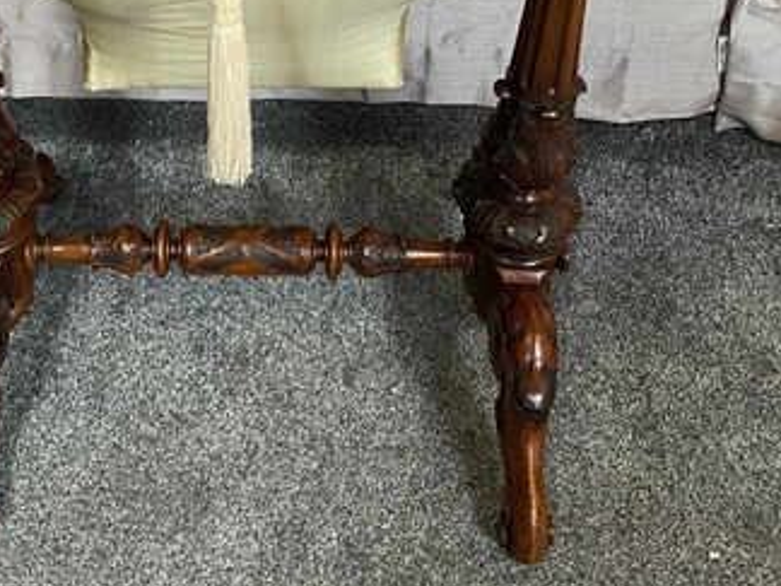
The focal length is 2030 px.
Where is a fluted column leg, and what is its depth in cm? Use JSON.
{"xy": [531, 213], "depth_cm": 131.5}
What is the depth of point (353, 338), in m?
1.46
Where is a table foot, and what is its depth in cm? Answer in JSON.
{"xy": [524, 406], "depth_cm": 130.2}
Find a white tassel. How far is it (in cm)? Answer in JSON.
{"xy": [227, 78], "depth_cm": 115.5}
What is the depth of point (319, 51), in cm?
135.3
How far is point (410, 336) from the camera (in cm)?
145.7
